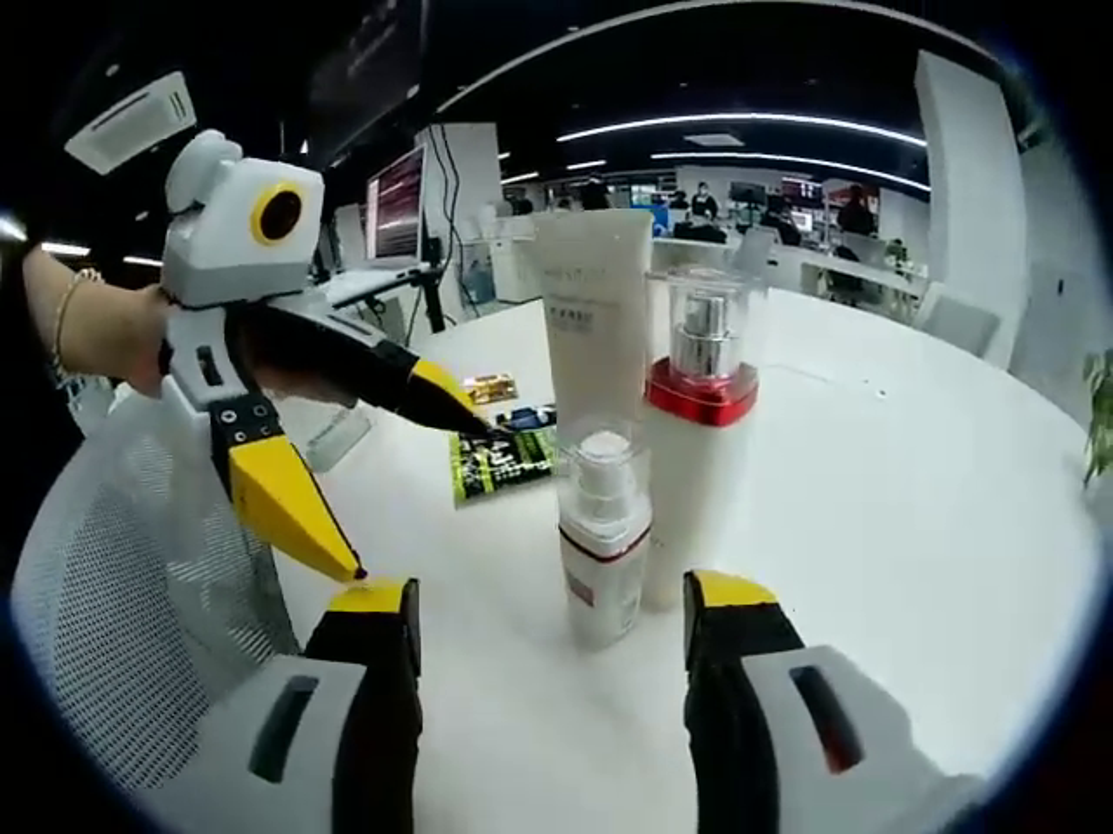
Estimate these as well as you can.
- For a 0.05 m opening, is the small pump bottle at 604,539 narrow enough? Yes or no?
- yes
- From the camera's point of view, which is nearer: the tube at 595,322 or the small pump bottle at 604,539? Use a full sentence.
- Of the tube at 595,322 and the small pump bottle at 604,539, the camera is closer to the small pump bottle.
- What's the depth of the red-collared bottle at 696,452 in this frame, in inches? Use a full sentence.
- The red-collared bottle at 696,452 appears at a camera distance of 4.8 in.
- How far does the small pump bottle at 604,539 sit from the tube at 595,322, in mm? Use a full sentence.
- The Euclidean distance from the tube at 595,322 to the small pump bottle at 604,539 measures 87 mm.
